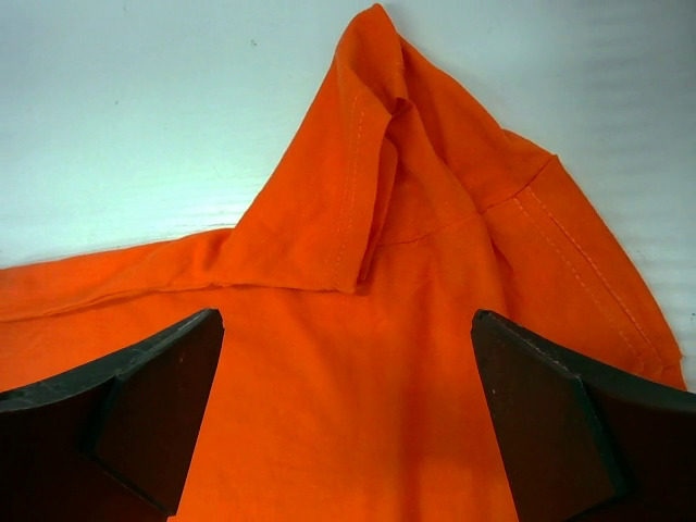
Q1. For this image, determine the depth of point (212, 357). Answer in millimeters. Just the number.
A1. 141

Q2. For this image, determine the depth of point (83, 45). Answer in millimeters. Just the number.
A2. 288

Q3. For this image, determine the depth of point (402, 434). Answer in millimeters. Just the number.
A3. 214

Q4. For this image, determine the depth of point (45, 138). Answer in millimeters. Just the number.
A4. 289

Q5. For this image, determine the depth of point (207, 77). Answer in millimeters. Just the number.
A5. 262

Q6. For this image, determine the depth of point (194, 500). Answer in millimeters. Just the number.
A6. 240

